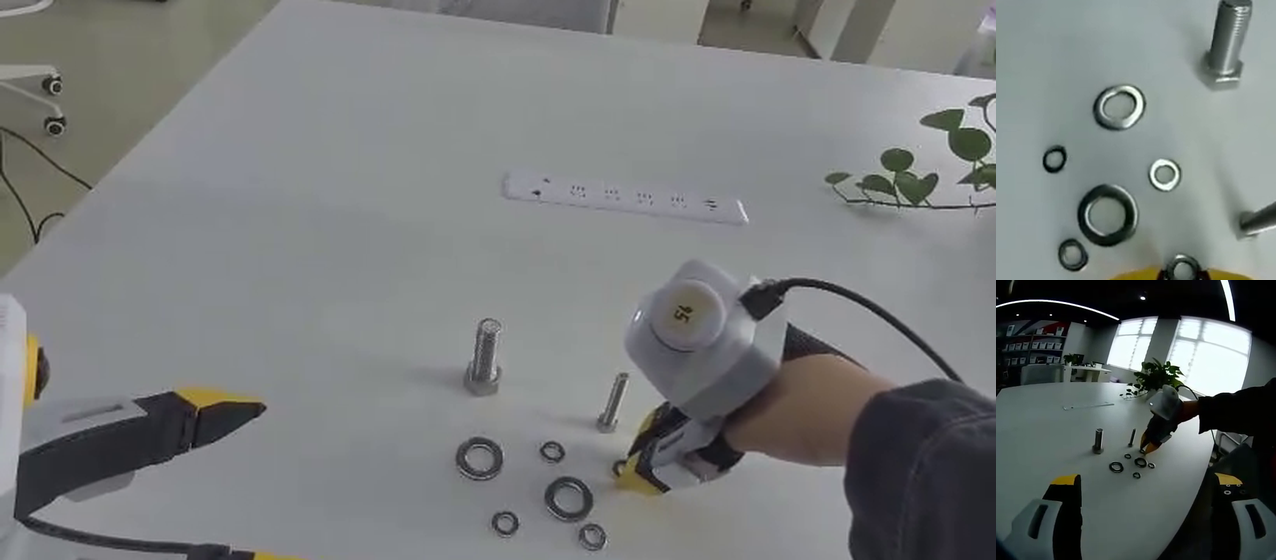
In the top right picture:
Input: Would a ruler show the mid small washer at 1165,174 as wider than 3.2 cm? True or false?
Output: false
Input: Please tell me the depth of the large bolt at 1225,39 as seen from the camera. Report lengths in cm. Roughly is fine. Answer in a sentence.
Output: The scene depth at the large bolt at 1225,39 is 13 cm.
Input: The low small washer at 1072,254 is how far from the camera (cm)? Roughly is fine. Answer in a sentence.
Output: The distance between the lens and the low small washer at 1072,254 is 12 cm.
Input: What distance is the nipped small washer at 1184,271 from the camera at (cm)? Roughly is fine. Answer in a sentence.
Output: Along the camera's viewing axis, the nipped small washer at 1184,271 is 12 cm out.
